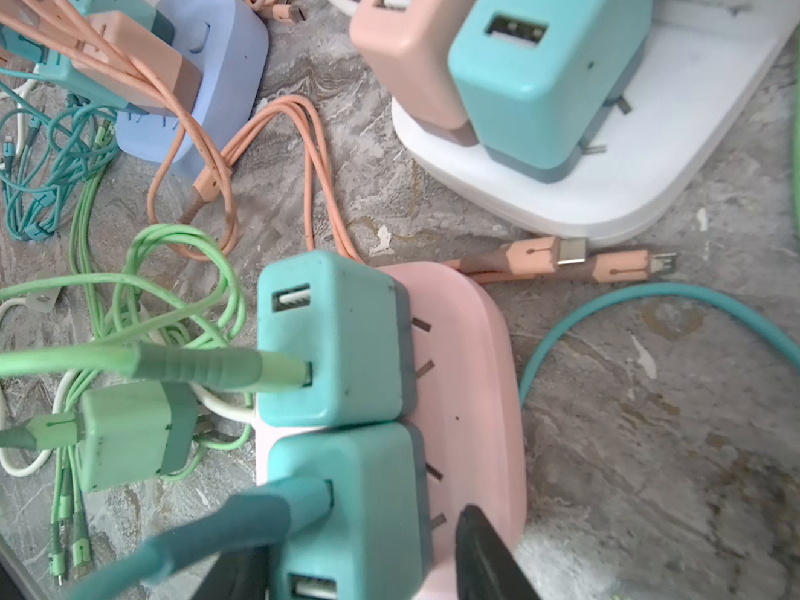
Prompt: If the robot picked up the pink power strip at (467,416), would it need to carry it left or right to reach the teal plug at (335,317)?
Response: left

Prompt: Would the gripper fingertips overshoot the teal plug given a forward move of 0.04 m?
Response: yes

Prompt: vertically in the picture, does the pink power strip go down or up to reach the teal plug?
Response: up

